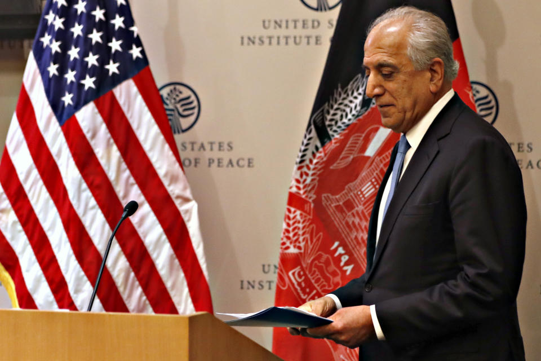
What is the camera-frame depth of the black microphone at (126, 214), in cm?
502.7
